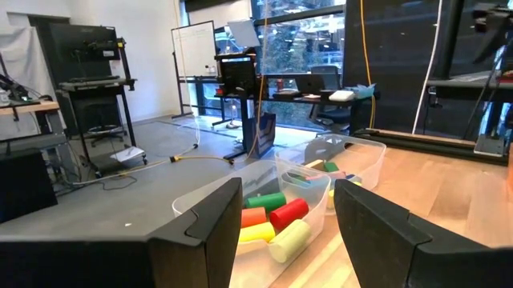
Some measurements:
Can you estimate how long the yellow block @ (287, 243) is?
Best guess, 0.065 metres.
